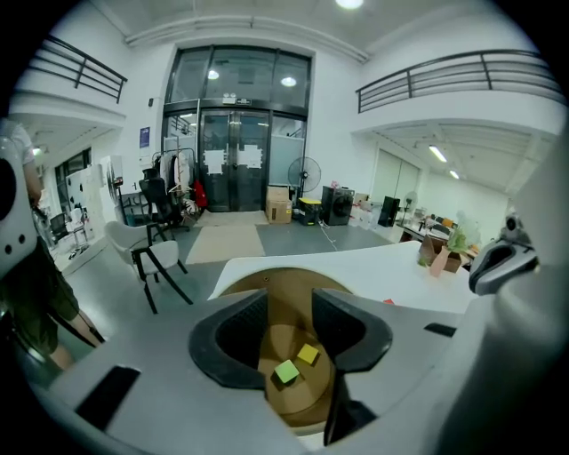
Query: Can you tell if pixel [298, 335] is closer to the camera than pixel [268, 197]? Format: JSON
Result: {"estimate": true}
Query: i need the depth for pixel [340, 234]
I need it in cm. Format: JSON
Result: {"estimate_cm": 265}
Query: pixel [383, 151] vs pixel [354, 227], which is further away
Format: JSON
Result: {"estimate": "pixel [383, 151]"}
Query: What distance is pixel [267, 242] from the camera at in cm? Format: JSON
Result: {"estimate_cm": 209}
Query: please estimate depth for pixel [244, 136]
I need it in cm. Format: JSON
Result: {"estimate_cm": 269}
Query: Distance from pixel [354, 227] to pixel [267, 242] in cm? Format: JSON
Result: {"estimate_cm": 223}
